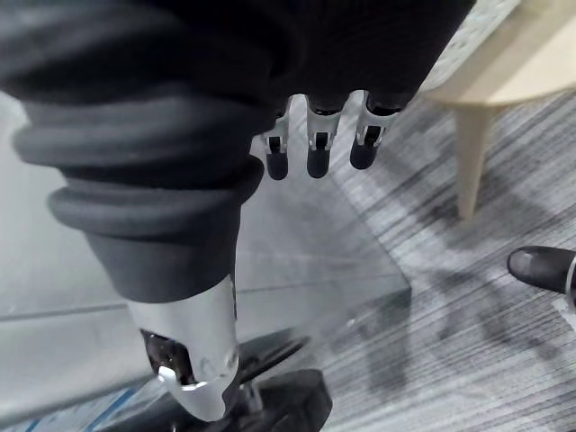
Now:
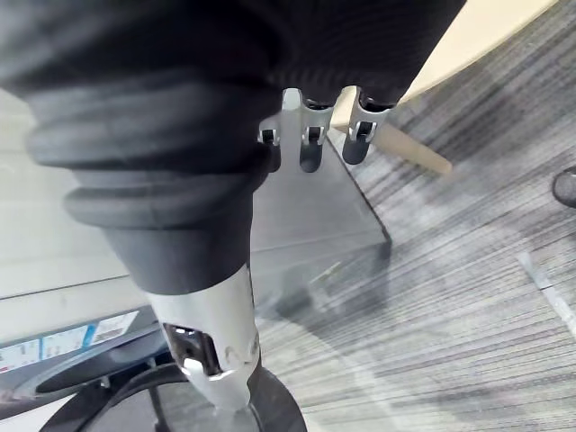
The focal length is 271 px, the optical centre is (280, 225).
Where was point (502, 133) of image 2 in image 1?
[520, 181]
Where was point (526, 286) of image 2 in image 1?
[566, 335]
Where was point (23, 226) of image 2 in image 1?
hidden
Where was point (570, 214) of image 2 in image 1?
out of view
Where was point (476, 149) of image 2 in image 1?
[496, 195]
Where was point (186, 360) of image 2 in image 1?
on the gripper
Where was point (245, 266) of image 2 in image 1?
on the gripper
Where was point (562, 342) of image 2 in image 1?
out of view
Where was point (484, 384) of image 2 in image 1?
out of view
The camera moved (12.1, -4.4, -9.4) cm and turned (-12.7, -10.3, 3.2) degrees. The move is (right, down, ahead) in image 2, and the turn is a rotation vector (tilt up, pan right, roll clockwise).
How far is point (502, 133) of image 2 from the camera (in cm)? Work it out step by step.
Same point in image 1: (520, 181)
Lens distortion: small
With the camera's turn undone = (520, 181) rotated by (12.7, 10.3, -3.2) degrees = (646, 78)
Shift in x = 646 - 502 = 144 px
Pixels from centre = 646 - 280 = 366 px
Depth = (focal length * move right - pixels from centre * move ahead) / shift = (271 * 12.1 - 366 * (-9.4)) / 144 = (3279.1 - (-3440.4)) / 144 = 6719.5 / 144 = 46.7 cm
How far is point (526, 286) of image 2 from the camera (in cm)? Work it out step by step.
Same point in image 1: (566, 335)
Lens distortion: too large to triangulate
Depth ≈ 45.9 cm
